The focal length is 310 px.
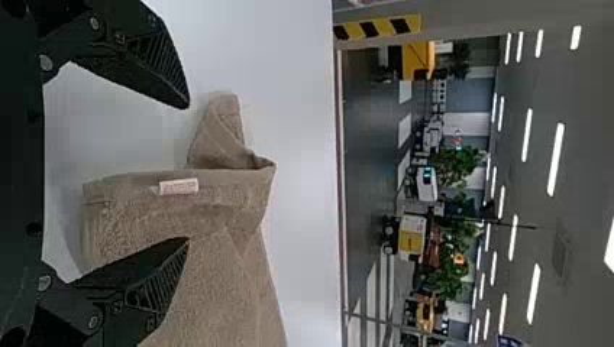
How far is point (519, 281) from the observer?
23.394 feet

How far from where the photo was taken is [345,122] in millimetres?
3369

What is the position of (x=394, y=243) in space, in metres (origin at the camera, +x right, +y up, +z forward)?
(1.554, -1.273, 5.568)

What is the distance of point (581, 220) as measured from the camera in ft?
13.731

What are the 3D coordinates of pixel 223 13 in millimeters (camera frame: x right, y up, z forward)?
(-80, 152, 298)

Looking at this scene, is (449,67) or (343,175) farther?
(449,67)

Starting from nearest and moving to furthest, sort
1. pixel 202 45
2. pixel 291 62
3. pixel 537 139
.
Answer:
pixel 202 45 → pixel 291 62 → pixel 537 139

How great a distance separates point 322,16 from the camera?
490mm

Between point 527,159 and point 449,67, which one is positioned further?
point 449,67

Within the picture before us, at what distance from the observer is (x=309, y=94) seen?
18.54 inches

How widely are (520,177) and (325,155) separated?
29.727ft

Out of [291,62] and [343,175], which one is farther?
[343,175]

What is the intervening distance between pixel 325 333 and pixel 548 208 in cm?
657.4

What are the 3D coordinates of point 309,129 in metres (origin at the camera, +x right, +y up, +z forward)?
(0.003, 0.065, 0.480)

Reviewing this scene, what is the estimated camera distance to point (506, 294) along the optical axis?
26.070 ft

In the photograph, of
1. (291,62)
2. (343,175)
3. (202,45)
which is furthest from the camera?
(343,175)

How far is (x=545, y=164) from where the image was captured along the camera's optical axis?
19.533 ft

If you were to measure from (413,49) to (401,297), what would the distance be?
6.252 metres

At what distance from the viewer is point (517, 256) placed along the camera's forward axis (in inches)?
291.88

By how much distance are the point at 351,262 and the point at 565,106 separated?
14.683 ft

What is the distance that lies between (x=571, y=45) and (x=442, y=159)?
4237mm

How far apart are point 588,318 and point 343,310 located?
304.2 centimetres

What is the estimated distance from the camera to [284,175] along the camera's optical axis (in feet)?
1.398
